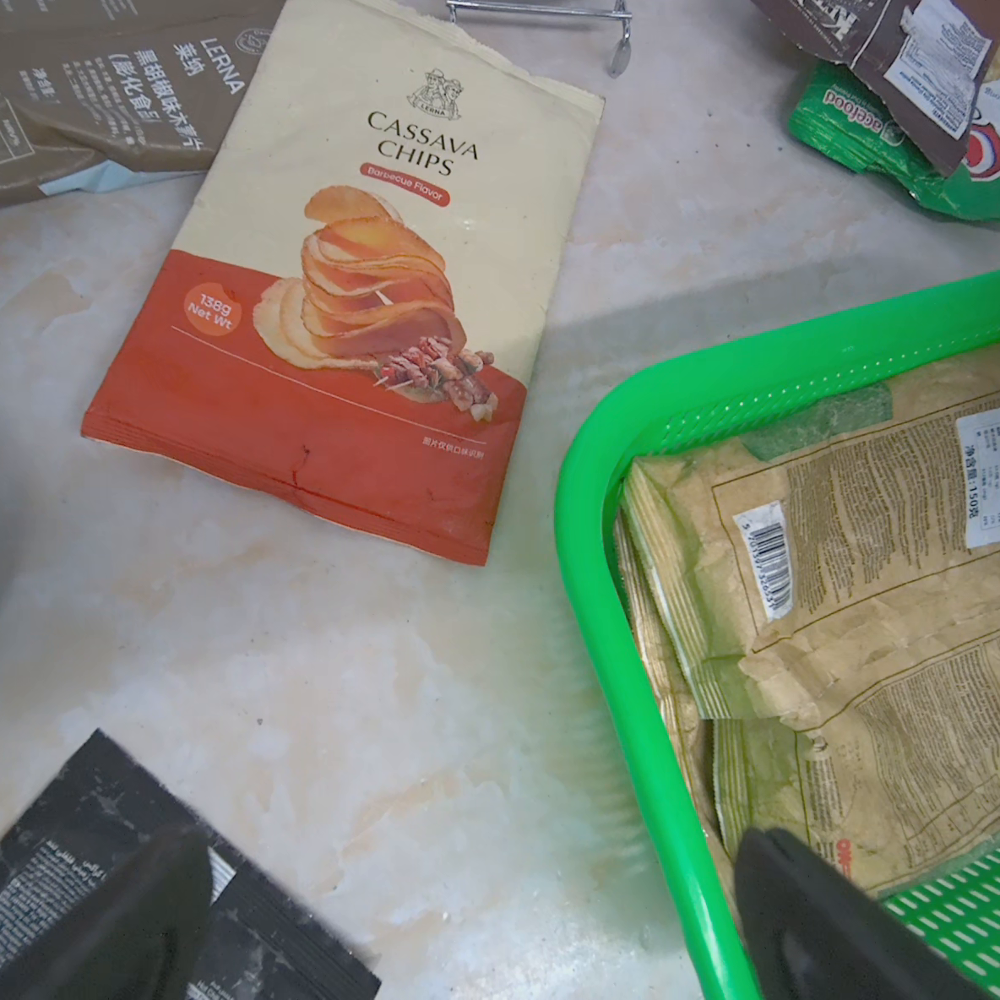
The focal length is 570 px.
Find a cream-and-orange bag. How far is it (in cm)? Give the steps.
Location: (326, 357)
Opposite edges: (196, 201), (543, 321)
Span in the image = √((543 − 196)² + (321 − 201)²) = 367 px
True span ≈ 18.7 cm
Distance from the camera = focal length × true span / span in the image = 570 × 18.7 / 367 = 29.0 cm
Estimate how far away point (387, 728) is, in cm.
25.9
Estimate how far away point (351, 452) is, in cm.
27.4
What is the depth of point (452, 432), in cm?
28.5
